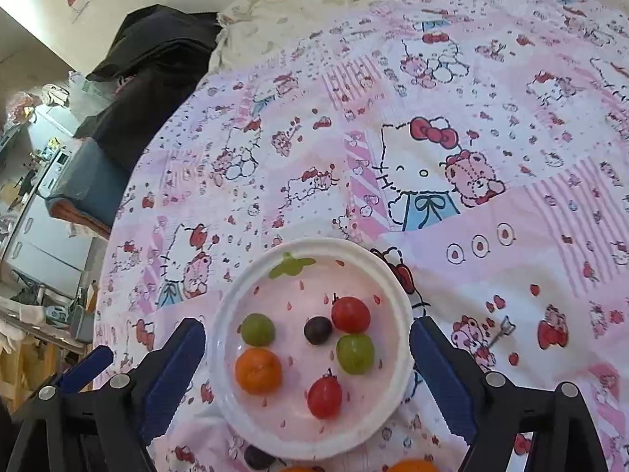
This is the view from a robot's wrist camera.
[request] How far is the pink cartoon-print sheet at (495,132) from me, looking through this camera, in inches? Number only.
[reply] 8.7
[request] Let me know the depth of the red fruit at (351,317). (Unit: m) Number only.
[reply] 0.223
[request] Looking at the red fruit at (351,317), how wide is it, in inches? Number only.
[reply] 1.2
